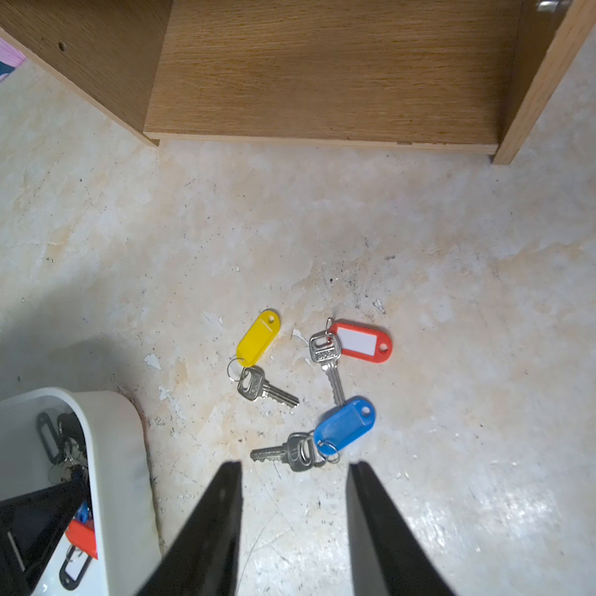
- To pass between the red tag @ [367, 344] and the yellow oval plastic tag @ [265, 328] without going around either, which side of the red tag @ [367, 344] should the fingers skim past, left or right?
A) left
B) right
- A) left
- If you widened the canvas to add room next to the yellow oval plastic tag @ [265, 328] on the side away from the red tag @ [367, 344], which edge would you extend, right or left?
A) left
B) right
- A) left
- Suppose the picture is drawn on a screen starting at its top row. Which shows up first, the yellow oval plastic tag @ [265, 328] or the blue tag @ [347, 425]?
A) the yellow oval plastic tag
B) the blue tag
- A) the yellow oval plastic tag
- If the blue tag @ [347, 425] switched sides relative to the gripper, would it end up on the camera's left?
A) yes
B) no
- A) yes
